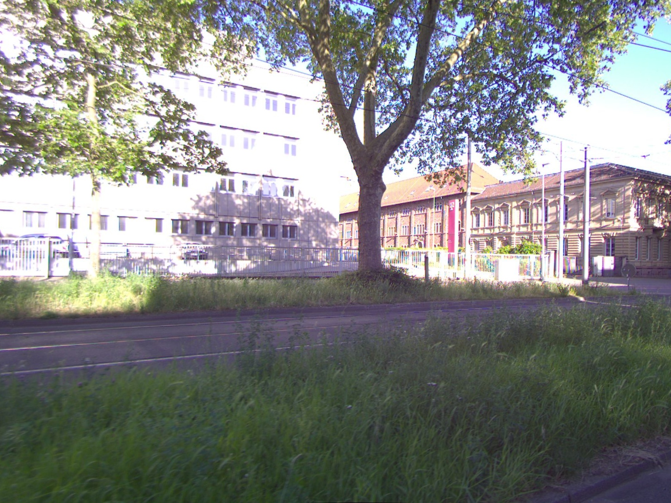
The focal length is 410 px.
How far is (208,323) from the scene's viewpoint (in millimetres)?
8825

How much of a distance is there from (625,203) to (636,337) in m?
45.1

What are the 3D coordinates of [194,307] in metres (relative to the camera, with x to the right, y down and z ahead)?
(-3.34, 1.28, 10.09)

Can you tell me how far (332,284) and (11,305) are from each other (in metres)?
7.79

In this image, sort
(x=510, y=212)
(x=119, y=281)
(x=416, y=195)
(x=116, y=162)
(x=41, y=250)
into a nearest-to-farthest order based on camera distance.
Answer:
1. (x=119, y=281)
2. (x=116, y=162)
3. (x=41, y=250)
4. (x=510, y=212)
5. (x=416, y=195)

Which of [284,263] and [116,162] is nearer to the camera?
[116,162]

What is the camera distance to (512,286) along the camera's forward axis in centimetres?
1565

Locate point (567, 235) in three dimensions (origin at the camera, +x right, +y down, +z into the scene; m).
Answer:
(27.46, -1.83, 47.37)

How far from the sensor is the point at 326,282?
41.0ft

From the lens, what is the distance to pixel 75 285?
10.5 metres

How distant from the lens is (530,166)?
66.0ft

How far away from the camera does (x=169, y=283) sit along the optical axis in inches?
453

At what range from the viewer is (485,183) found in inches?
2560

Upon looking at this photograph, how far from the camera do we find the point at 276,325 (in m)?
8.70

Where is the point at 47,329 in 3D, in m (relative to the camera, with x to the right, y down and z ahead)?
(-5.34, 1.40, 8.03)

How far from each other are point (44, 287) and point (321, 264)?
860 inches

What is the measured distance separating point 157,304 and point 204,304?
1016 millimetres

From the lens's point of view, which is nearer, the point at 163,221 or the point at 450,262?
the point at 450,262

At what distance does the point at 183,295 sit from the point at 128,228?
117 ft

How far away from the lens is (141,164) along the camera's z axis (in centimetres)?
1219

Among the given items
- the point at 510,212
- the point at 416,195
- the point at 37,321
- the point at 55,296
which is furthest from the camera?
the point at 416,195

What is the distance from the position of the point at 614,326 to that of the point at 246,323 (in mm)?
6774

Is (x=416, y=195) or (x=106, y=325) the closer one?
(x=106, y=325)
